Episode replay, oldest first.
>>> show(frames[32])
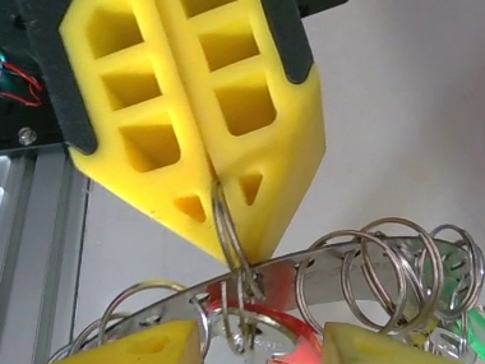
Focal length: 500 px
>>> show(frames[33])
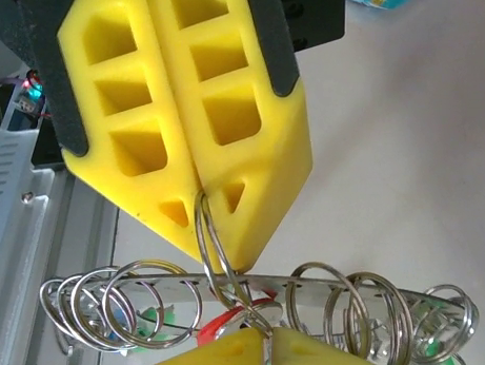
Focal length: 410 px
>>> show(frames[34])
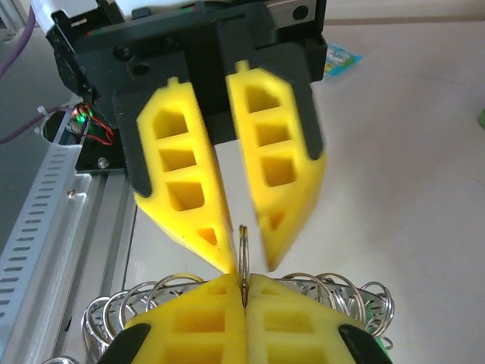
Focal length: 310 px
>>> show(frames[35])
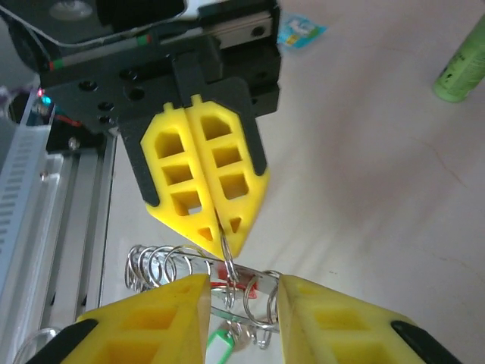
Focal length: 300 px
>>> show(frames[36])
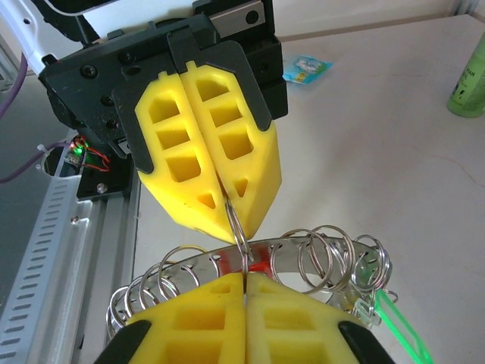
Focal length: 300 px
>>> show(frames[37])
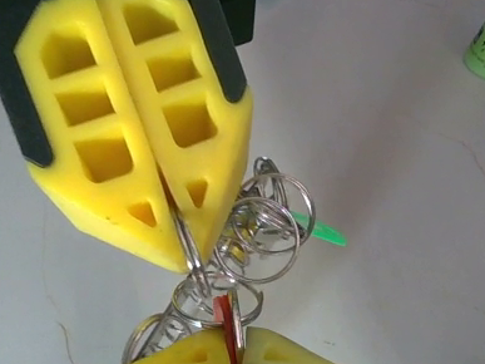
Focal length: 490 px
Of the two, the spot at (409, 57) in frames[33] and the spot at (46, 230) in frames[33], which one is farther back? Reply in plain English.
The spot at (409, 57) in frames[33] is deeper.
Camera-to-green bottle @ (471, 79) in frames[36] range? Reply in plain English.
0.398 meters from the camera.
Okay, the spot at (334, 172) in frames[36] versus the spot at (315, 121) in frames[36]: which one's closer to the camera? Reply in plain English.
Closer: the spot at (334, 172) in frames[36]
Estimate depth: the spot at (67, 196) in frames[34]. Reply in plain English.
It's 0.350 meters away.
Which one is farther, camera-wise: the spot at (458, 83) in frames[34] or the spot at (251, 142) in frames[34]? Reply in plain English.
I'd go with the spot at (458, 83) in frames[34].
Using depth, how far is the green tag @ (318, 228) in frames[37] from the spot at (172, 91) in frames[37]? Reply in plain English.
Just about 0.273 meters.
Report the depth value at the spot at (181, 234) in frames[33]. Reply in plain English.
Around 0.084 meters.
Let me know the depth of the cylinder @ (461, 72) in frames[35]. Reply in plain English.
The camera is 0.401 meters from the cylinder @ (461, 72) in frames[35].
